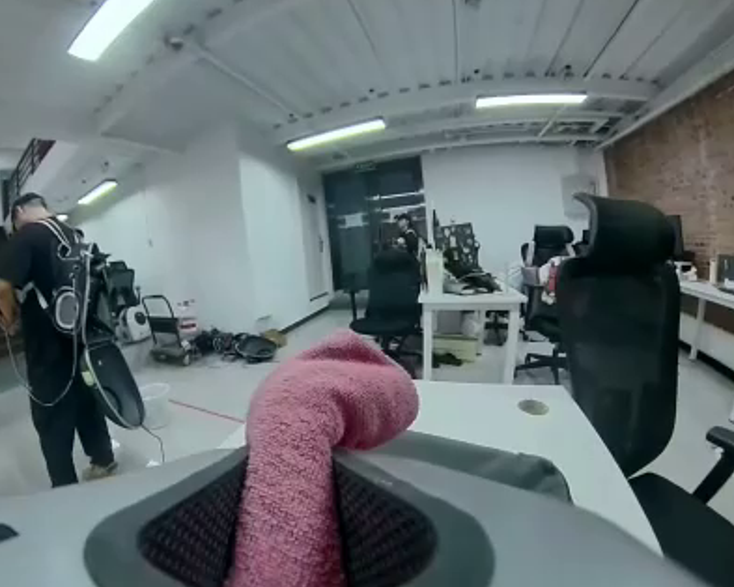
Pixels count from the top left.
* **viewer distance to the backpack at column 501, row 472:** 0.232 metres
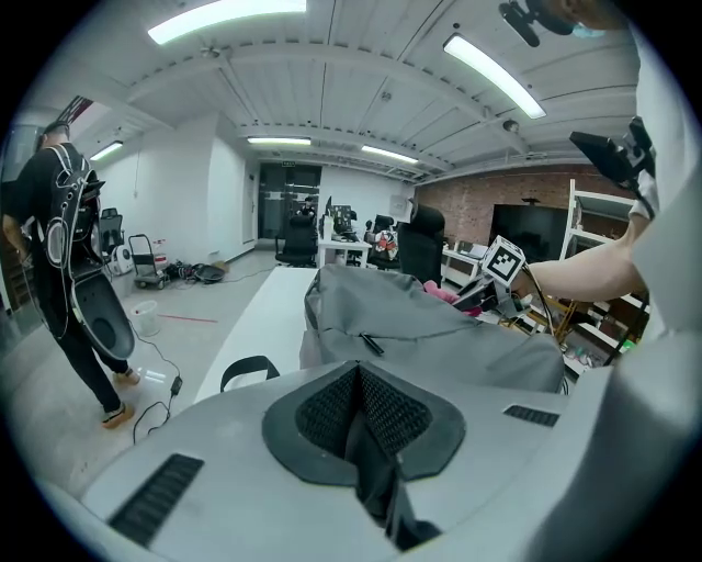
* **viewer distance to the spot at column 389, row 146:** 2.979 metres
